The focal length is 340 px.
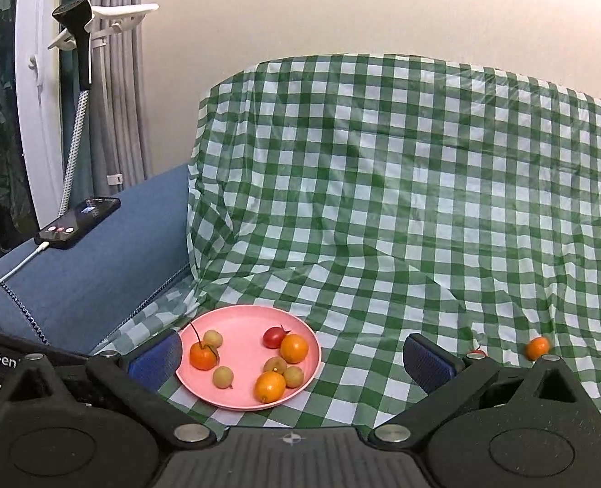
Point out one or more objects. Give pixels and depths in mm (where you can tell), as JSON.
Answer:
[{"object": "phone", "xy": [78, 221], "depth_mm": 434}, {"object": "pink plate", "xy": [242, 397], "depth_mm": 382}, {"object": "blue padded armrest", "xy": [91, 281], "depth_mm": 388}, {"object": "red tomato", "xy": [476, 351]}, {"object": "small orange fruit", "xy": [538, 348], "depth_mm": 413}]

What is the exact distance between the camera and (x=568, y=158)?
1.947ft

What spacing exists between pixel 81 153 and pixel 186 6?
22.71 inches

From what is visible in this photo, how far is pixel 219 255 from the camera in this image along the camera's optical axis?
2.219 ft

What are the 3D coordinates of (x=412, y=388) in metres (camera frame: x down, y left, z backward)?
(0.188, -0.148, -0.401)

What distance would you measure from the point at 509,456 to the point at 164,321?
0.484 meters

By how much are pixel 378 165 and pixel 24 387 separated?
0.722 meters

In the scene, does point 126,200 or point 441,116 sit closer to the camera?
point 126,200

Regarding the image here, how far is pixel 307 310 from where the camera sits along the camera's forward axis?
0.551m

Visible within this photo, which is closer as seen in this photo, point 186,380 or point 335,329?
point 186,380

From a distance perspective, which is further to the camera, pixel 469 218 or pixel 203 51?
pixel 203 51

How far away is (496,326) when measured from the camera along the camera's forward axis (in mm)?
497

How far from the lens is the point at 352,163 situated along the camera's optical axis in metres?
0.722

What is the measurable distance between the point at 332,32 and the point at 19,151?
3.523ft

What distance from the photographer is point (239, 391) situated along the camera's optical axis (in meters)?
0.391

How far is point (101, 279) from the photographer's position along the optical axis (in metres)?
0.405

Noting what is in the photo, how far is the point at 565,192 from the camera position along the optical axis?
1.965ft

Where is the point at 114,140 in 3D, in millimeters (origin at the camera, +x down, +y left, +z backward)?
(-335, 591, -937)
